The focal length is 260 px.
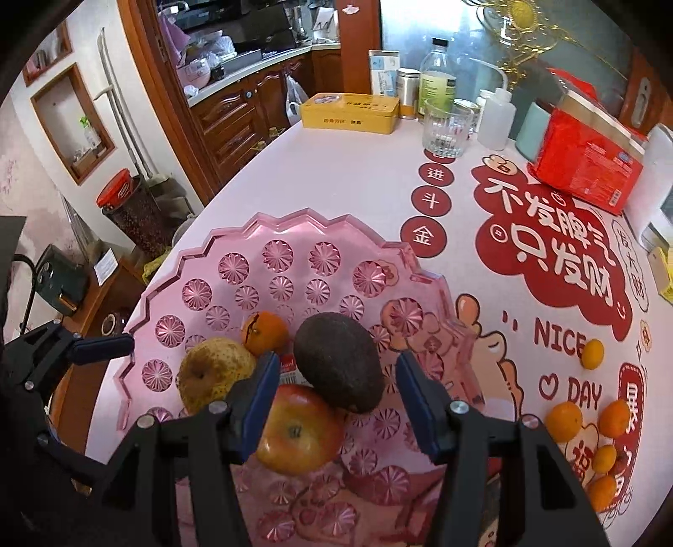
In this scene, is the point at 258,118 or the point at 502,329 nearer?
the point at 502,329

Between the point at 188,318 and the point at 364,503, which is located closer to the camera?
the point at 364,503

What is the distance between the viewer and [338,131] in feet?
1.39

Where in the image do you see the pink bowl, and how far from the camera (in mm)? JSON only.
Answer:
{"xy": [202, 261], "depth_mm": 212}

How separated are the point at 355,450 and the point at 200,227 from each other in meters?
0.33

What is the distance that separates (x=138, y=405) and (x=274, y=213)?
0.885ft

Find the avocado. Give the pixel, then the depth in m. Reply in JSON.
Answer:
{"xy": [339, 362], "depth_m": 0.155}

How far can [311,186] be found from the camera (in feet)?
1.11

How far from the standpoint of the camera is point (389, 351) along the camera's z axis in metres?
0.19

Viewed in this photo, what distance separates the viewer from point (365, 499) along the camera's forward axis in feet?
0.42

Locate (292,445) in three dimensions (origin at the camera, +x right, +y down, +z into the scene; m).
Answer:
(-0.028, 0.096, 0.136)

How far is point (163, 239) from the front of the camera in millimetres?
1053

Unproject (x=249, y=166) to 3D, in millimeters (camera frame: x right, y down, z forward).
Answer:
(-151, -211, 386)

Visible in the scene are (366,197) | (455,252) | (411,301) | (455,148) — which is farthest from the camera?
(455,148)

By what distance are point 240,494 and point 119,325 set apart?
3.879 ft

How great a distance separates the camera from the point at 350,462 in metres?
0.16

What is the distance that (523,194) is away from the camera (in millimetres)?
314

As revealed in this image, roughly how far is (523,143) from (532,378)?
18.15 inches

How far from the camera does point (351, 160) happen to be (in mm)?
364
